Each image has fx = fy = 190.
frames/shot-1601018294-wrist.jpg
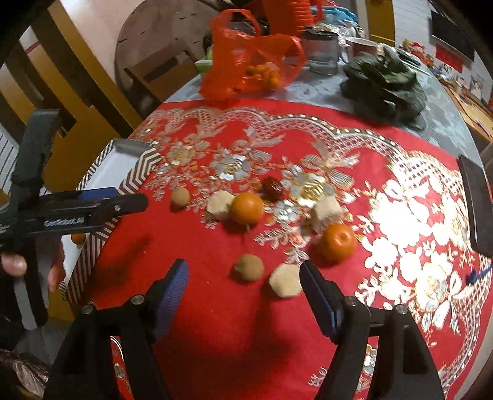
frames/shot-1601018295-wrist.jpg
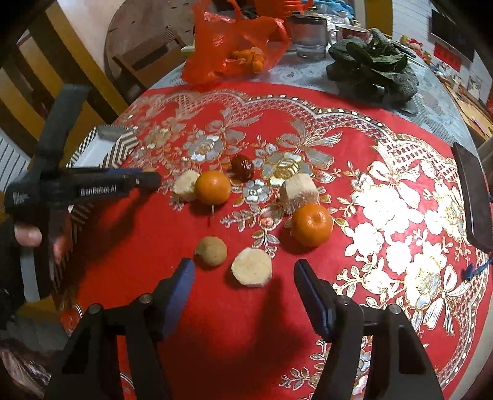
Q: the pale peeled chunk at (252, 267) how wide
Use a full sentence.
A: The real width of the pale peeled chunk at (252, 267) is roughly 1.2 inches.
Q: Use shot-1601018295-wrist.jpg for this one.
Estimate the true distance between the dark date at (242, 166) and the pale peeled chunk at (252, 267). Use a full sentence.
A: The Euclidean distance from the dark date at (242, 166) to the pale peeled chunk at (252, 267) measures 3.8 inches.
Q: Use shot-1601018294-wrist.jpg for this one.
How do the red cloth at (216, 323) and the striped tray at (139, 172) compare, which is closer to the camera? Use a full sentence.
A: Between the red cloth at (216, 323) and the striped tray at (139, 172), the one that comes first in depth is the red cloth.
